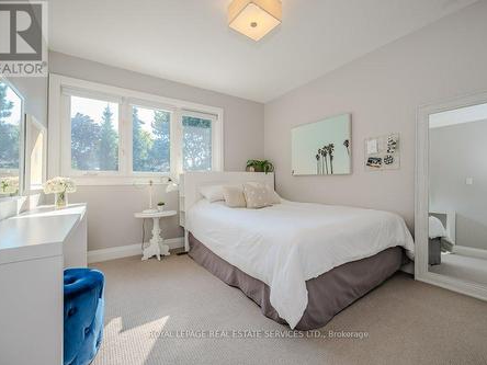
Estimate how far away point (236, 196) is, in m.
2.896
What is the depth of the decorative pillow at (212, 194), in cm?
307.0
